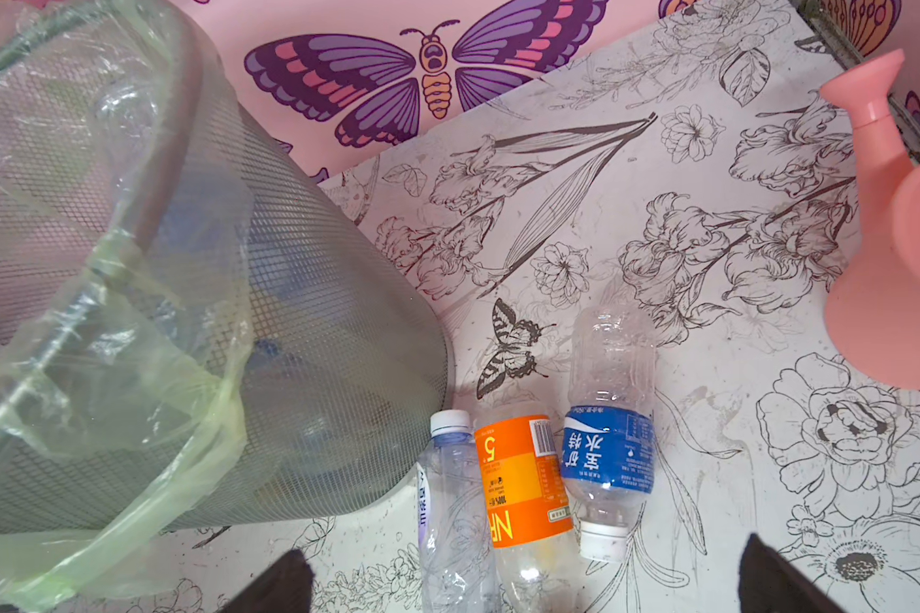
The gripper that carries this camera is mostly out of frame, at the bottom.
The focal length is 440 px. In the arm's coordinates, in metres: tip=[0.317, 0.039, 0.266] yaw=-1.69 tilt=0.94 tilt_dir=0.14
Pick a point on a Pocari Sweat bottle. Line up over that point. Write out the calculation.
Pocari Sweat bottle: at (607, 438)
Spot straight below the gripper: (646, 556)
Error right in the image ≈ -0.012 m
Error up in the image ≈ 0.066 m
Image right, in the arm's axes = (cos(yaw), sin(yaw)) = (cos(-1.69), sin(-1.69)) = (-0.119, -0.993)
Image up, in the arm's axes = (-sin(yaw), cos(yaw)) = (0.993, -0.119)
Move = error right · image right + error up · image up = -0.012 · (-0.119, -0.993) + 0.066 · (0.993, -0.119) = (0.067, 0.004) m
Target = tip + move = (0.317, 0.039) + (0.067, 0.004) = (0.384, 0.043) m
Length of the move = √(0.067² + 0.004²) = 0.067 m
Lined up already (within 0.02 m)? 0.067 ≥ 0.02, so no
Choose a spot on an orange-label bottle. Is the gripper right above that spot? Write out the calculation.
Orange-label bottle: at (525, 492)
Spot straight below the gripper: (646, 556)
Error right in the image ≈ -0.071 m
Error up in the image ≈ 0.037 m
Image right, in the arm's axes = (cos(yaw), sin(yaw)) = (cos(-1.69), sin(-1.69)) = (-0.119, -0.993)
Image up, in the arm's axes = (-sin(yaw), cos(yaw)) = (0.993, -0.119)
Move = error right · image right + error up · image up = -0.071 · (-0.119, -0.993) + 0.037 · (0.993, -0.119) = (0.045, 0.066) m
Target = tip + move = (0.317, 0.039) + (0.045, 0.066) = (0.362, 0.105) m
Length of the move = √(0.045² + 0.066²) = 0.080 m
Lined up (within 0.02 m)? 0.080 ≥ 0.02, so no
